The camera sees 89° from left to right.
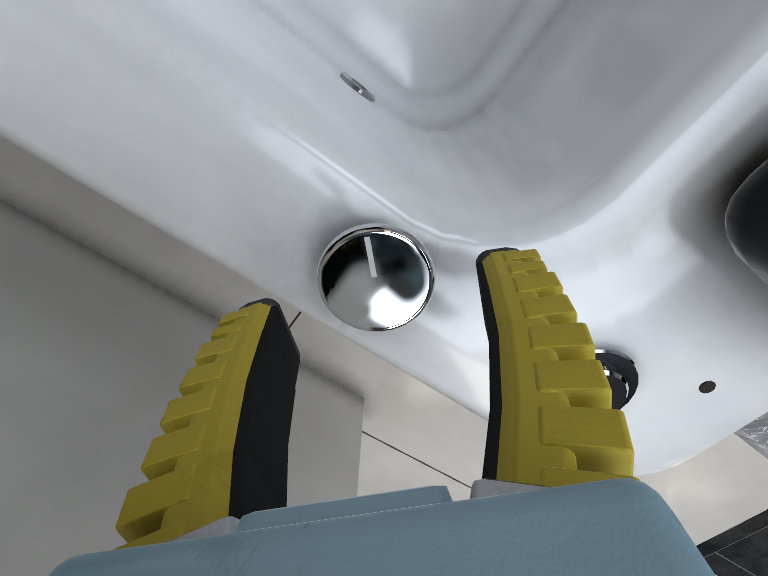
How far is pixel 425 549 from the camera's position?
0.04m

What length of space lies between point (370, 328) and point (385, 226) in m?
0.04

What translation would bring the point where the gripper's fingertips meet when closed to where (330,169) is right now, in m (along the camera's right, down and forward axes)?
(-0.020, -0.056, 0.013)

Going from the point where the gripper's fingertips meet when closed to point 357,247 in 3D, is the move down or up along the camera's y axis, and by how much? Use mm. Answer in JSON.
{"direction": "up", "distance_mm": 25}

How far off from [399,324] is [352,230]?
0.04m

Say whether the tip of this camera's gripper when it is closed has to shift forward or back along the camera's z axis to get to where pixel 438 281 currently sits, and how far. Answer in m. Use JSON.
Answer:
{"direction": "forward", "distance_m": 0.034}

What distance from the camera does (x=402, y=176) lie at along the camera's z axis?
0.578ft

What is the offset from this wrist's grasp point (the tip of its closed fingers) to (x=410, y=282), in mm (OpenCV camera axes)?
(11, -12, 15)

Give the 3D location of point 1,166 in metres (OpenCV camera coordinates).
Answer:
(-0.519, -0.165, 0.531)

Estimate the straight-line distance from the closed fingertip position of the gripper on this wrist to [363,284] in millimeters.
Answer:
21

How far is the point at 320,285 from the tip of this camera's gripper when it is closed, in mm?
32

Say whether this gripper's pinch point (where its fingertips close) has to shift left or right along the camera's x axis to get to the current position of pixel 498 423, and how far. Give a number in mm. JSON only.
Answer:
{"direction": "right", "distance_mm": 21}

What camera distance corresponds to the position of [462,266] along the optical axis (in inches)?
6.71

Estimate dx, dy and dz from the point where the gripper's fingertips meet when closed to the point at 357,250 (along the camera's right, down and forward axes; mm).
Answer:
(-9, -24, 9)

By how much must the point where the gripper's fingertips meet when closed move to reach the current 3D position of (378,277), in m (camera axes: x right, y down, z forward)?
(-0.001, -0.014, 0.014)

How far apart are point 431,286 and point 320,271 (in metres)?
0.04

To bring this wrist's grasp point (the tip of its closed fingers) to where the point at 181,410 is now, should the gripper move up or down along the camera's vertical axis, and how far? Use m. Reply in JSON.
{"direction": "down", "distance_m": 0.019}

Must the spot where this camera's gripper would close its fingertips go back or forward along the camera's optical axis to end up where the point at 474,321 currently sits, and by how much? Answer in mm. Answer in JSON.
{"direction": "forward", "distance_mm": 44}

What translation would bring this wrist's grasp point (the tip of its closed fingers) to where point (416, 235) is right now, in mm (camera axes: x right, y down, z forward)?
(14, -32, 25)

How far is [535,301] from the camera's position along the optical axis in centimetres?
9.7
